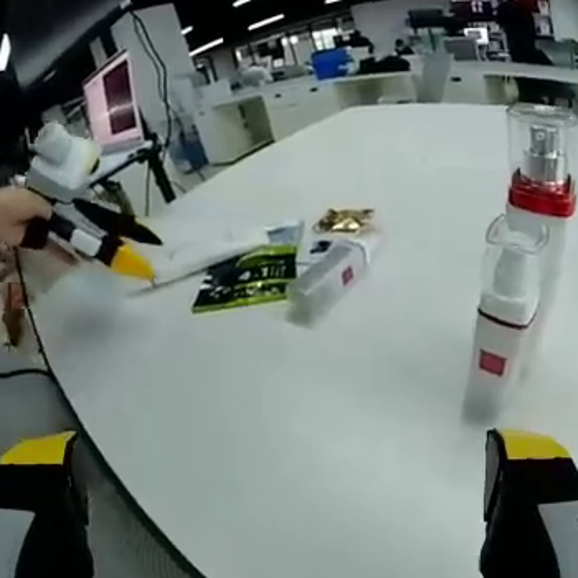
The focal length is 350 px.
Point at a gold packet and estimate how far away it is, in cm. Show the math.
Position in the image: (339, 220)
Endpoints: (319, 221), (370, 221)
Apparent size = 370 − 319 = 51 px
Actual size ≈ 6.6 cm
Depth = focal length × actual size / apparent size = 350 × 6.6 / 51 = 45.3 cm
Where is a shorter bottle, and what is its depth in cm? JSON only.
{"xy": [507, 311], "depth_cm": 13.4}
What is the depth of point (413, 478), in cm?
16.9
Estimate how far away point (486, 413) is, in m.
0.181
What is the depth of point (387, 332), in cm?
26.8
